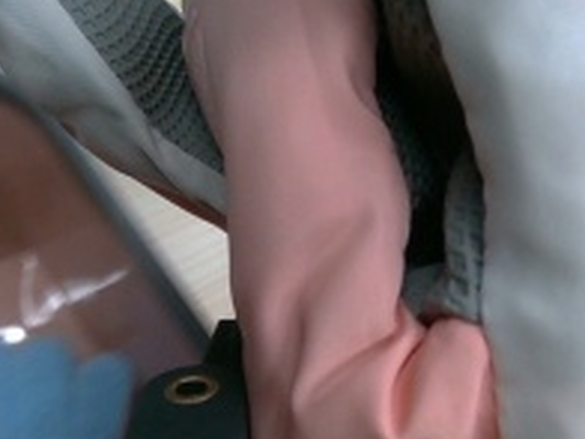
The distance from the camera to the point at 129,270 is 20.4 centimetres.
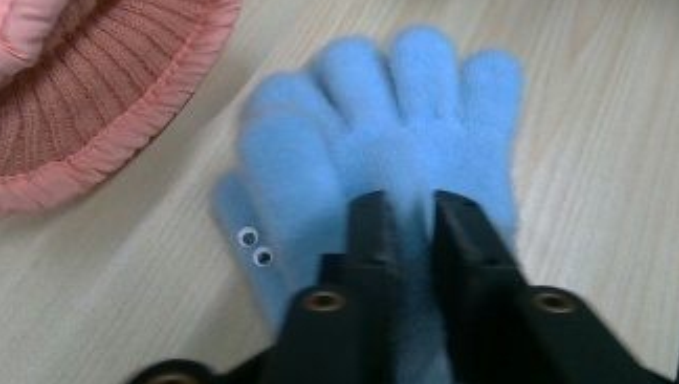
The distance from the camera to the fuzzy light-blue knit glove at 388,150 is 12.4 centimetres.
